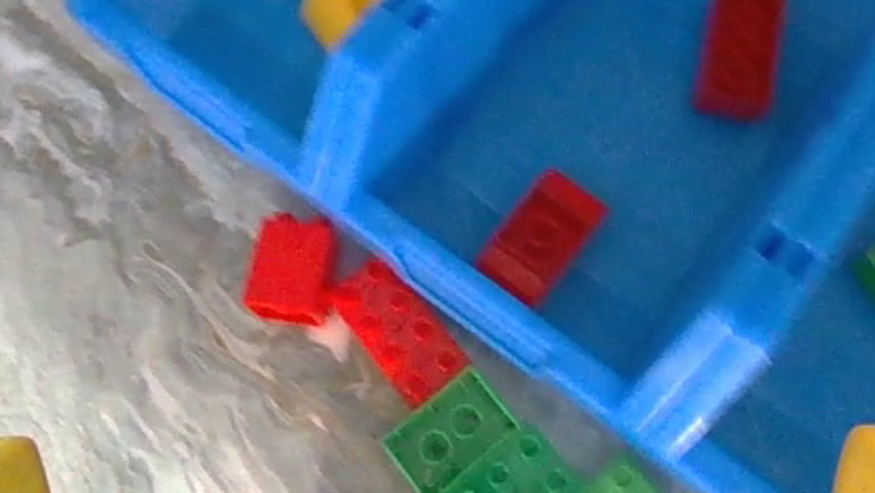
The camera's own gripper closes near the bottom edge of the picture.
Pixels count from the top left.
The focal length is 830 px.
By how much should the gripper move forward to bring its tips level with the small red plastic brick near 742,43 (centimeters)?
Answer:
Around 30.2 cm.
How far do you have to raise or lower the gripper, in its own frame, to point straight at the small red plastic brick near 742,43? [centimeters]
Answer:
Down 4.2 cm.
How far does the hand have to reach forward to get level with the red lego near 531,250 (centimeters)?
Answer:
Around 23.4 cm.
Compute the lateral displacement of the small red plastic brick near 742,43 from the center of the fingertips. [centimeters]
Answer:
Right 14.5 cm.
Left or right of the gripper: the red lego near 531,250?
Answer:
Right.
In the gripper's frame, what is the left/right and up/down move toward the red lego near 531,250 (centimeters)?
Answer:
Right 4.2 cm; down 11.3 cm.
